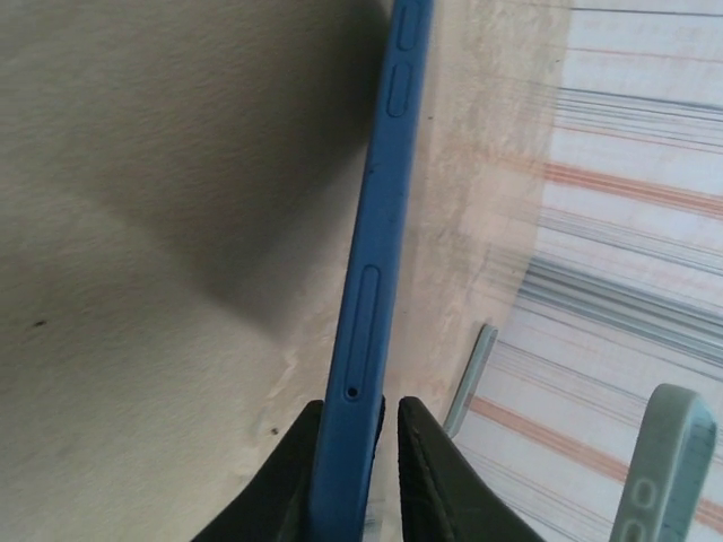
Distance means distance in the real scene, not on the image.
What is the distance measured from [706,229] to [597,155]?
16.8cm

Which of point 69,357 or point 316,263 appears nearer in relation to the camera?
point 69,357

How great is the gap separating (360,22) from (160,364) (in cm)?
9.9

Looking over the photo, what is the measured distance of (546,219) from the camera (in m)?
0.66

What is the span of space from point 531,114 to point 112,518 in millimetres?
367

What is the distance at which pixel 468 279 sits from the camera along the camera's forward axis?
0.35m

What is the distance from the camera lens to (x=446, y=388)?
44.7cm

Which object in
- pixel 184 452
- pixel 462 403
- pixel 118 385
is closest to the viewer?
pixel 118 385

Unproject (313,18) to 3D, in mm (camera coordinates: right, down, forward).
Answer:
(-10, -58, 101)

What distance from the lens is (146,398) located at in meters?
0.10

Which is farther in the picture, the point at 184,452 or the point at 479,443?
the point at 479,443

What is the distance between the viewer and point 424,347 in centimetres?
29.9

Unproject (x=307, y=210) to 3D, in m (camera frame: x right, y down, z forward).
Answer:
(-0.014, -0.016, 0.125)

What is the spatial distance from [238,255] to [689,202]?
56.0 centimetres

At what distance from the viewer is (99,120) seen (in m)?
0.07

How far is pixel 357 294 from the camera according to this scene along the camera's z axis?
7.1 cm

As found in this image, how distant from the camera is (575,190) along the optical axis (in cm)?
56.2
